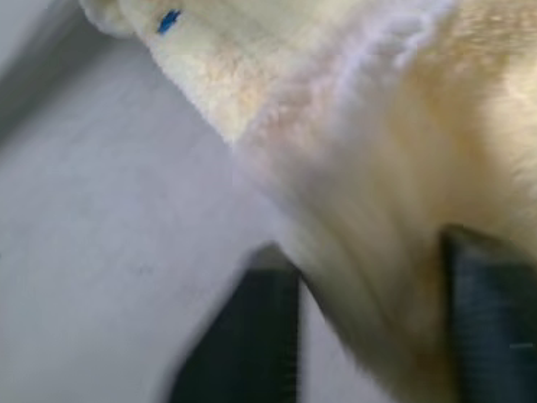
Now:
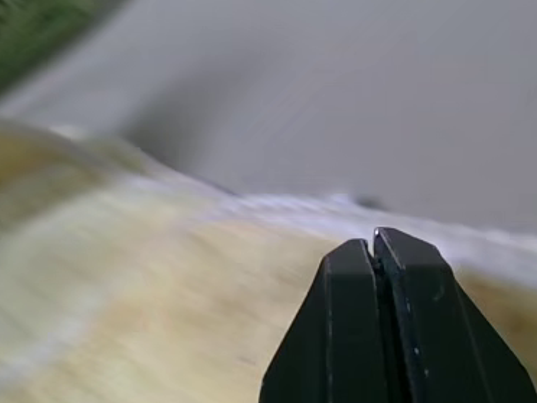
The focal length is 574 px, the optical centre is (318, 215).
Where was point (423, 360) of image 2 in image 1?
on the gripper
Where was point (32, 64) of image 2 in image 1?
out of view
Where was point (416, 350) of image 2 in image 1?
on the gripper
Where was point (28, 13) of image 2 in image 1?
out of view
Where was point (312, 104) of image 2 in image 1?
out of view
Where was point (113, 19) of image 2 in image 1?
out of view
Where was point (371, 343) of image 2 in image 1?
on the gripper
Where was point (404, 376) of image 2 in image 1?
on the gripper
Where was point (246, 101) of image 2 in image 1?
out of view
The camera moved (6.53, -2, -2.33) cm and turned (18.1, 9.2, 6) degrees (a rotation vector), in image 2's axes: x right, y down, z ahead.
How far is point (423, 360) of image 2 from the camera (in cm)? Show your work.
Match in image 1: it moves with the camera, so can't triangulate
Depth ≈ 6.5 cm
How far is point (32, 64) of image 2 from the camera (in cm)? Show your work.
Match in image 1: out of view, so can't triangulate
Depth ≈ 41.5 cm
